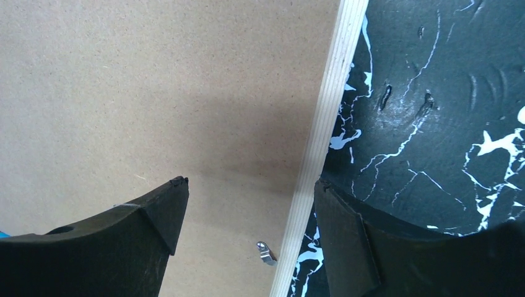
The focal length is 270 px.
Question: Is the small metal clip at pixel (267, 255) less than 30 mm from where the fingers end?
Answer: no

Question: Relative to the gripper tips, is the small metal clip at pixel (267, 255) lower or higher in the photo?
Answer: lower

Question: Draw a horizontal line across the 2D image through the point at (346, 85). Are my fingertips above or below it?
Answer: below

